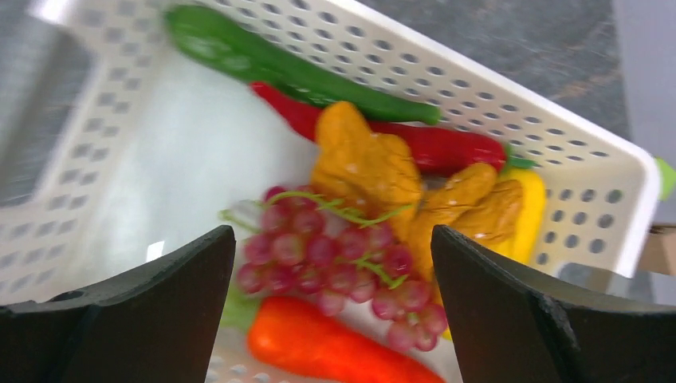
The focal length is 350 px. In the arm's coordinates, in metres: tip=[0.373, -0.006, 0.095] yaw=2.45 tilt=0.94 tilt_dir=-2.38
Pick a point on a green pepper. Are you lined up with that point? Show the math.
Green pepper: at (212, 40)
Spot straight below the gripper: (321, 225)
Gap right in the image ≈ -0.060 m
Gap up in the image ≈ 0.104 m
Image right, in the arm's axes = (cos(yaw), sin(yaw)) = (cos(2.45), sin(2.45)) = (-0.770, 0.638)
Image up, in the arm's axes = (-sin(yaw), cos(yaw)) = (-0.638, -0.770)
Move = gap right × image right + gap up × image up = -0.060 × (-0.770, 0.638) + 0.104 × (-0.638, -0.770) = (-0.020, -0.118) m
New position = tip + move = (0.373, -0.006) + (-0.020, -0.118) = (0.353, -0.124) m
Distance to move = √((-0.020)² + (-0.118)²) = 0.120 m
Lined up (within 0.02 m)? 0.120 ≥ 0.02, so no
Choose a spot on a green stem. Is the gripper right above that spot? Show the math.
Green stem: at (351, 215)
Spot straight below the gripper: (321, 225)
Gap right in the image ≈ 0.018 m
Gap up in the image ≈ 0.006 m
Image right, in the arm's axes = (cos(yaw), sin(yaw)) = (cos(2.45), sin(2.45)) = (-0.770, 0.638)
Image up, in the arm's axes = (-sin(yaw), cos(yaw)) = (-0.638, -0.770)
Move = gap right × image right + gap up × image up = 0.018 × (-0.770, 0.638) + 0.006 × (-0.638, -0.770) = (-0.018, 0.007) m
New position = tip + move = (0.373, -0.006) + (-0.018, 0.007) = (0.355, 0.001) m
Distance to move = √((-0.018)² + 0.007²) = 0.019 m
Lined up (within 0.02 m)? 0.019 < 0.02, so yes
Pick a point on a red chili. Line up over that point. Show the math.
Red chili: at (446, 151)
Spot straight below the gripper: (321, 225)
Gap right in the image ≈ 0.077 m
Gap up in the image ≈ 0.044 m
Image right, in the arm's axes = (cos(yaw), sin(yaw)) = (cos(2.45), sin(2.45)) = (-0.770, 0.638)
Image up, in the arm's axes = (-sin(yaw), cos(yaw)) = (-0.638, -0.770)
Move = gap right × image right + gap up × image up = 0.077 × (-0.770, 0.638) + 0.044 × (-0.638, -0.770) = (-0.087, 0.015) m
New position = tip + move = (0.373, -0.006) + (-0.087, 0.015) = (0.286, 0.009) m
Distance to move = √((-0.087)² + 0.015²) = 0.088 m
Lined up before moving (within 0.02 m)? 0.088 ≥ 0.02, so no
